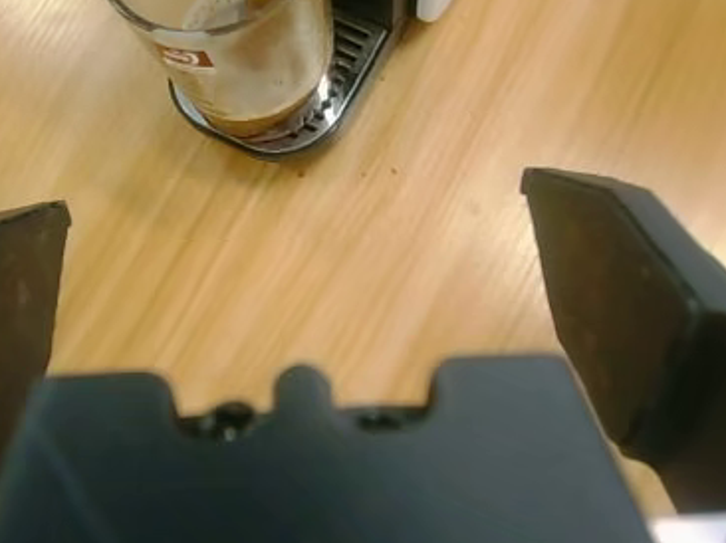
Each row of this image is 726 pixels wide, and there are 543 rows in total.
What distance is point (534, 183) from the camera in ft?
0.378

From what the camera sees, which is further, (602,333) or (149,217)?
(149,217)

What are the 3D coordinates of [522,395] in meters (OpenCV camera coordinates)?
(0.015, 0.011, 0.057)

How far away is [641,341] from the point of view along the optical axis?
0.087 m

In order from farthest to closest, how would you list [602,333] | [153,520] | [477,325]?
[477,325] > [602,333] > [153,520]

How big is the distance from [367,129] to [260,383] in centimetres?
12.4

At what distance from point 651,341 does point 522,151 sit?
0.638 feet

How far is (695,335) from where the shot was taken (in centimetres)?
7.9

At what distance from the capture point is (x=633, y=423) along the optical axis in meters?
0.090

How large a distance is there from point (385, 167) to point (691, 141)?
0.129 meters

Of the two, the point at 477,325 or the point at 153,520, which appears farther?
the point at 477,325

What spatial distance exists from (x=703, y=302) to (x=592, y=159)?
20.3 centimetres

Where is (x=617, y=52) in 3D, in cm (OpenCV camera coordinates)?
(11.4, -9.9, 27.5)

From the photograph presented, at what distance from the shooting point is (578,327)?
10.4 centimetres

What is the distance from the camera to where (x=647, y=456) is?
9.2 cm

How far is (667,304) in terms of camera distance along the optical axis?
0.269ft

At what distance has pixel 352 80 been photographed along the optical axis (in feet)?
0.817

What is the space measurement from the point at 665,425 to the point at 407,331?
16.6 centimetres

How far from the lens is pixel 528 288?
25.5cm

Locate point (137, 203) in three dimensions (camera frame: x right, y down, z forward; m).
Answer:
(-0.106, -0.032, 0.266)

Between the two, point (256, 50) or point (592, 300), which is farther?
point (256, 50)

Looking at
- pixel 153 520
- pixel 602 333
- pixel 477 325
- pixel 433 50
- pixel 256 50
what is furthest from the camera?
pixel 433 50

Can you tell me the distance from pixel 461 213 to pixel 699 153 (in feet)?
0.334
